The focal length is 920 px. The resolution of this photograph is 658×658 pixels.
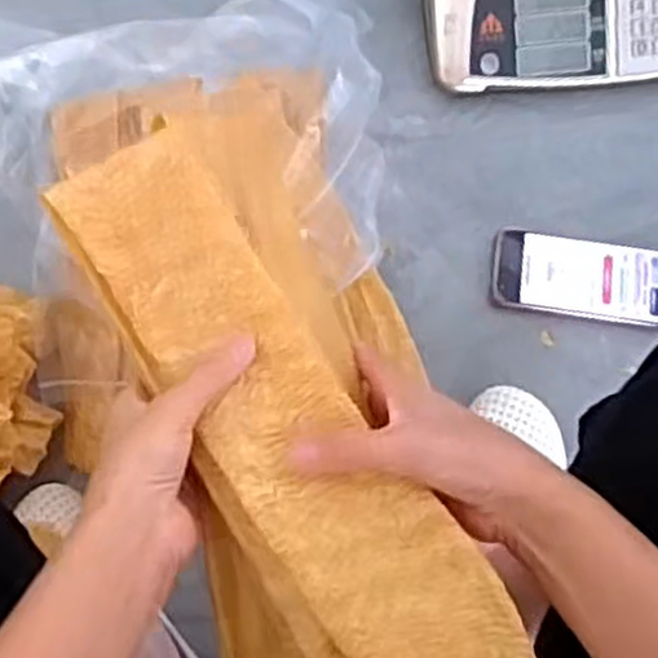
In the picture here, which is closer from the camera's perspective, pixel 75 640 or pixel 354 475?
pixel 75 640

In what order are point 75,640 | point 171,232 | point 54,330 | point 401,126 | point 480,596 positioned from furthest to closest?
1. point 401,126
2. point 54,330
3. point 171,232
4. point 480,596
5. point 75,640

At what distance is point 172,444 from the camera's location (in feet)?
1.430

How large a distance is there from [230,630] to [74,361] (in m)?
0.397

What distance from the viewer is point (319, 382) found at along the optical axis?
0.468m

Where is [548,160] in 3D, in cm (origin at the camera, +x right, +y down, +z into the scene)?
(21.1, -16.3, 90.3)

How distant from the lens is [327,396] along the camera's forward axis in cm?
46.7

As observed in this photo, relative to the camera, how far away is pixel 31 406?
2.511 ft

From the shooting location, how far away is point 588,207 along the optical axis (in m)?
0.897

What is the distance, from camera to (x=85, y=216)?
1.530 feet

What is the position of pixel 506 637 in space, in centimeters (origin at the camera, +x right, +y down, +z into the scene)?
(7.8, 13.7, 42.9)

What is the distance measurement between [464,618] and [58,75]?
63.6cm

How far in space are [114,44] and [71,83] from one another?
5.6cm

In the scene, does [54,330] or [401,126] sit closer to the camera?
[54,330]

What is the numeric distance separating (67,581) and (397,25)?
72.4cm

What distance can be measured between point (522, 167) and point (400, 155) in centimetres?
11.7

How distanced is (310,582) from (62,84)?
0.594 meters

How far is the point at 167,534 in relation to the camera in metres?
0.428

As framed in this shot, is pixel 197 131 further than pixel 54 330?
No

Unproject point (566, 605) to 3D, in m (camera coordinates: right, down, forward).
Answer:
(0.107, 0.125, 0.436)

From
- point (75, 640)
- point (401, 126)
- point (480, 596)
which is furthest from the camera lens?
point (401, 126)

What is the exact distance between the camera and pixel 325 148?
0.830 metres

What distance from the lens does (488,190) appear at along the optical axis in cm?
88.9
